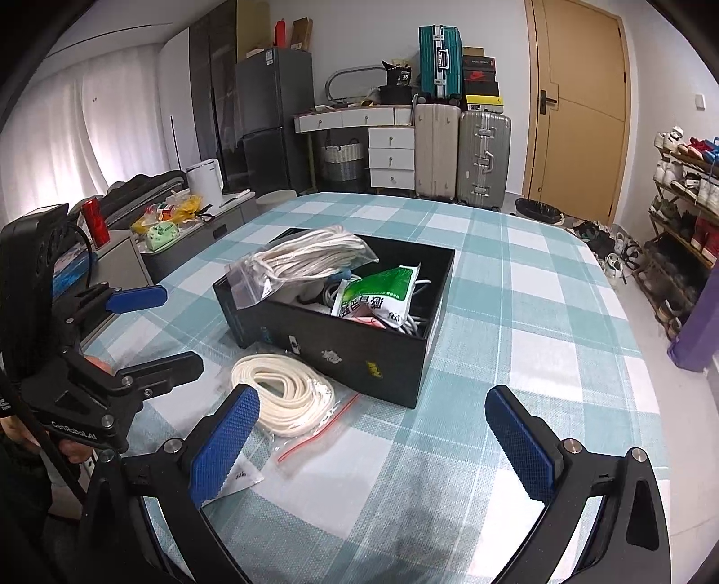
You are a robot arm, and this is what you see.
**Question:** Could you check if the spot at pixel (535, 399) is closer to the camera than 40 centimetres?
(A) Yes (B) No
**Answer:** (A) Yes

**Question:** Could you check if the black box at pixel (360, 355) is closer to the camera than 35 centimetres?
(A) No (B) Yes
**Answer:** (B) Yes

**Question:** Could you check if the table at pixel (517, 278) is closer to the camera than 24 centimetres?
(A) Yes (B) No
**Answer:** (B) No

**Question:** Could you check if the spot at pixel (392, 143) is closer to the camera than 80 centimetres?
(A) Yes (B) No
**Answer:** (B) No

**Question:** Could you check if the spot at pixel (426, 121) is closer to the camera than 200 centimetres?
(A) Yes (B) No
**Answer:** (A) Yes

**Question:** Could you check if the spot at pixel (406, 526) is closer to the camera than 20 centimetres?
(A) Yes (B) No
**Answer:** (A) Yes

